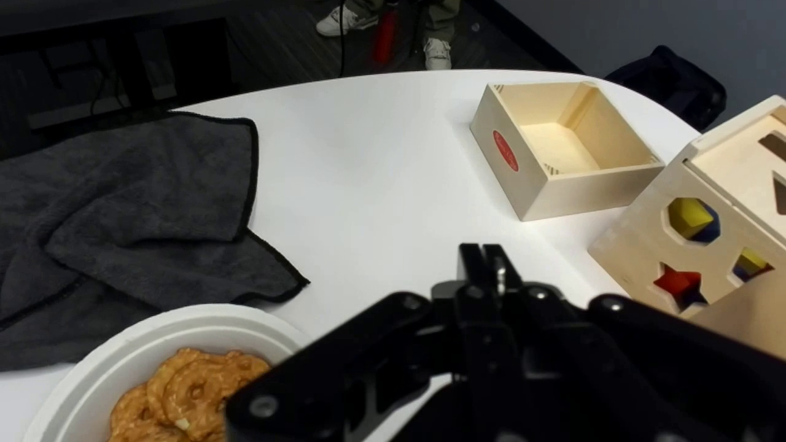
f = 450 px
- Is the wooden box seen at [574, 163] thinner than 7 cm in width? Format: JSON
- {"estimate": false}
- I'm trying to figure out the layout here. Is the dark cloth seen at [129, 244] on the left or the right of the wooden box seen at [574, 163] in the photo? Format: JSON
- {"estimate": "left"}
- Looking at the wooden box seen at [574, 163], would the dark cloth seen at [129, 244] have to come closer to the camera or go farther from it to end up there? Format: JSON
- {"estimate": "farther"}
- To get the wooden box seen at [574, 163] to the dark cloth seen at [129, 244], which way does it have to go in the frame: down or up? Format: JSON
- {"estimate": "down"}
